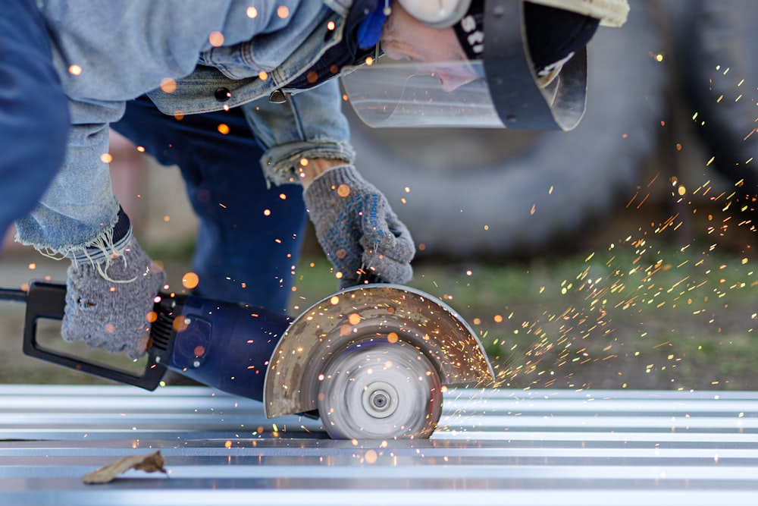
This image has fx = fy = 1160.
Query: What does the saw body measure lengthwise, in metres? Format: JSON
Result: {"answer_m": 0.49}
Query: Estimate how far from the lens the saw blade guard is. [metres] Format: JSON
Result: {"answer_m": 1.21}
